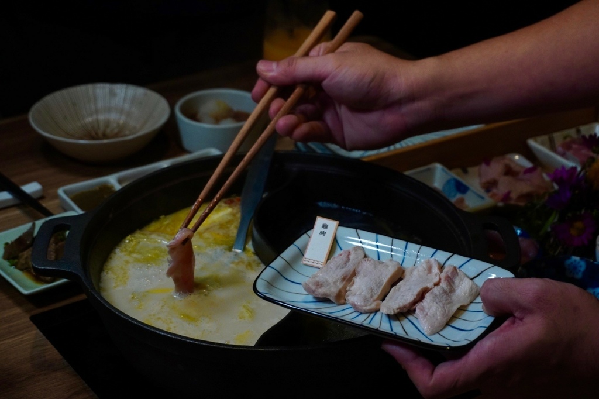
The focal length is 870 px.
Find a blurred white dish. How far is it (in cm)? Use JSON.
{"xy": [397, 145], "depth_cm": 96.5}
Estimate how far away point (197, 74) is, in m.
1.10
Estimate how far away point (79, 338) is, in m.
0.68
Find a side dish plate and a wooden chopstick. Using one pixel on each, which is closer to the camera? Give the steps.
Side dish plate: at (379, 323), depth ≈ 59.4 cm
Wooden chopstick: at (271, 125), depth ≈ 73.5 cm
Depths: 59.4 < 73.5
Closer to the camera: side dish plate
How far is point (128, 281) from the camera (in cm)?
69.5
